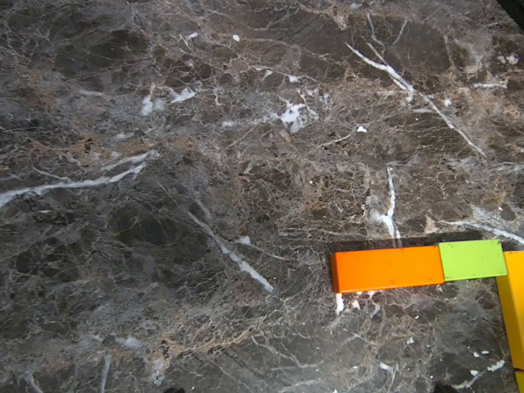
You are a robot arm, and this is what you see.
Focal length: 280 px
Query: I'd like to know the width of the orange bar @ x=384, y=269. I need it in millimetres.
Result: 29 mm
Query: How far is the orange bar @ x=384, y=269 from me, looking through this camera in millimetres?
Result: 220 mm
Query: Straight-line distance, the orange bar @ x=384, y=269 to the shorter green block @ x=473, y=258 in millimetres?
Result: 82 mm
Query: How far into the scene is the shorter green block, counting from the camera in millimetres?
Result: 237 mm
